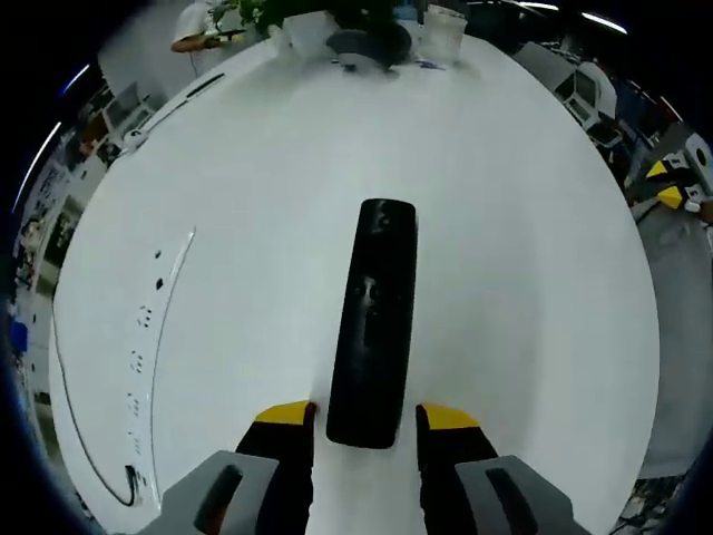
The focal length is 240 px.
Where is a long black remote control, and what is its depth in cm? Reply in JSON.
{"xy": [373, 322], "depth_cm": 13.3}
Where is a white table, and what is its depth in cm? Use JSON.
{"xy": [524, 256], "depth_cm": 16.5}
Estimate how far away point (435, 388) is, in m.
0.135
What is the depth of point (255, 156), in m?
0.200
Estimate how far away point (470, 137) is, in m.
0.211
